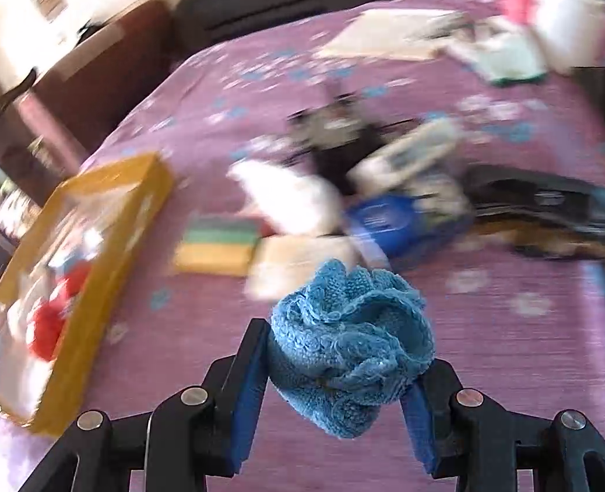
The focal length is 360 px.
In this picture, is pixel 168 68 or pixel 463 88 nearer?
pixel 463 88

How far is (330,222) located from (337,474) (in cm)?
15.3

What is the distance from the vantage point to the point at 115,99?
1.341 metres

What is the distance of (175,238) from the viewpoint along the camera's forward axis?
327 mm

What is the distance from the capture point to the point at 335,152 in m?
0.249

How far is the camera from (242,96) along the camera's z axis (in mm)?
476

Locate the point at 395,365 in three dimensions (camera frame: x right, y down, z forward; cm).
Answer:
(2.3, 3.0, 8.3)

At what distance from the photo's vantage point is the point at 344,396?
0.090 metres

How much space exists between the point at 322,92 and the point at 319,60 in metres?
0.112

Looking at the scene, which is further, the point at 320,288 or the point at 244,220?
the point at 244,220

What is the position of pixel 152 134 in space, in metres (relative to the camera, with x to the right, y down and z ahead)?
(-0.239, -0.172, 0.511)

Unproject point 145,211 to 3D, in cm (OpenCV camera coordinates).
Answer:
(-15.8, -3.3, 33.4)

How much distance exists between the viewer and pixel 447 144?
0.225 m

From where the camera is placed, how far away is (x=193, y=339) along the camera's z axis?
247mm

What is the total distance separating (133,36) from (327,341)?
6.079ft

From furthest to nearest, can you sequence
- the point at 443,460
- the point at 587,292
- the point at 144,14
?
the point at 144,14
the point at 587,292
the point at 443,460

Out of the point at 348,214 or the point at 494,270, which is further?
the point at 348,214

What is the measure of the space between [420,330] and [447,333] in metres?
0.112

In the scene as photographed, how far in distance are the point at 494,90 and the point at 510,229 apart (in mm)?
191

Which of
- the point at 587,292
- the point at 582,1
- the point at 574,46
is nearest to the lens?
the point at 587,292

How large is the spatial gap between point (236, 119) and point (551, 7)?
0.388 metres

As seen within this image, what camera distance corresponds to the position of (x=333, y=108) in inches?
10.48

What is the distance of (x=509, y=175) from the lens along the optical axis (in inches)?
7.07
